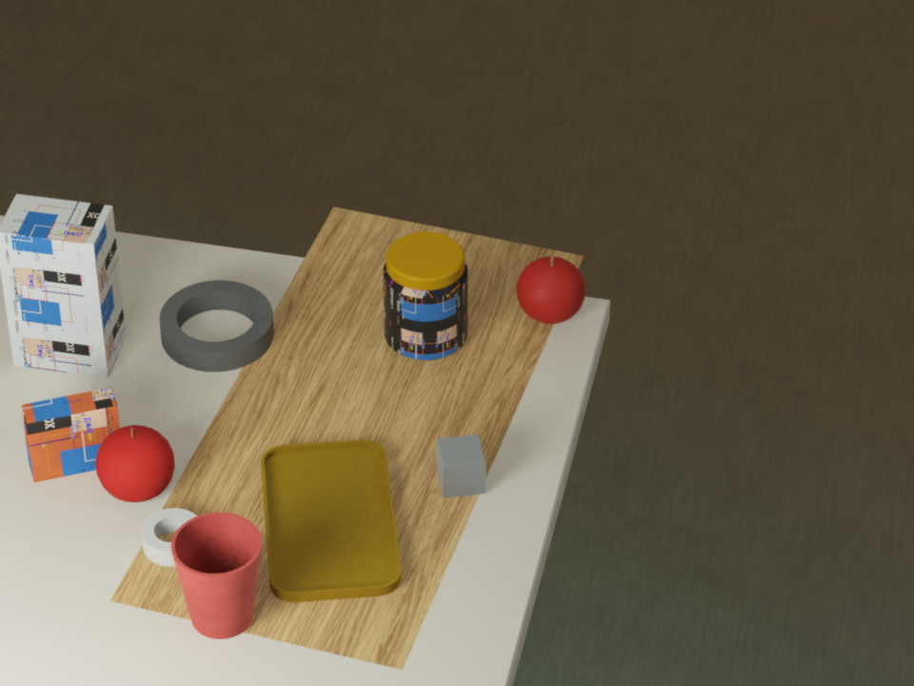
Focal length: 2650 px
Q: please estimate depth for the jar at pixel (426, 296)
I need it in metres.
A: 2.48 meters
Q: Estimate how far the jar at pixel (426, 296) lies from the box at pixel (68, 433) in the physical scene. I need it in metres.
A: 0.36 meters
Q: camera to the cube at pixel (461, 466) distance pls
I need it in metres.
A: 2.38 meters
